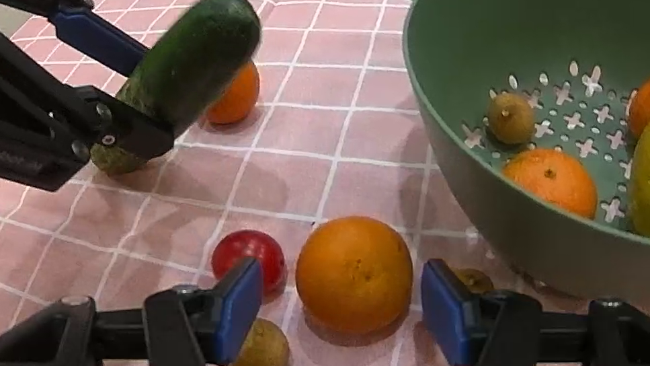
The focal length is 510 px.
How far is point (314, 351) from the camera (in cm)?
18.7
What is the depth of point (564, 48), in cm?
26.6
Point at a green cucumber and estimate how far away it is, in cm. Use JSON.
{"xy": [191, 65], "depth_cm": 18.6}
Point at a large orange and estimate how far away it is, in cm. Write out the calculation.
Position in the image: (355, 268)
Edge pixels: (354, 216), (354, 334)
Size in the image = 334 - 216 = 118 px
Real size ≈ 4.3 cm
Depth = focal length × real size / size in the image = 510 × 4.3 / 118 = 18.6 cm
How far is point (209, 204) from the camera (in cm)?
24.5
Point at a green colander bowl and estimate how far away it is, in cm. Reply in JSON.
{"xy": [569, 25], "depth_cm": 25.8}
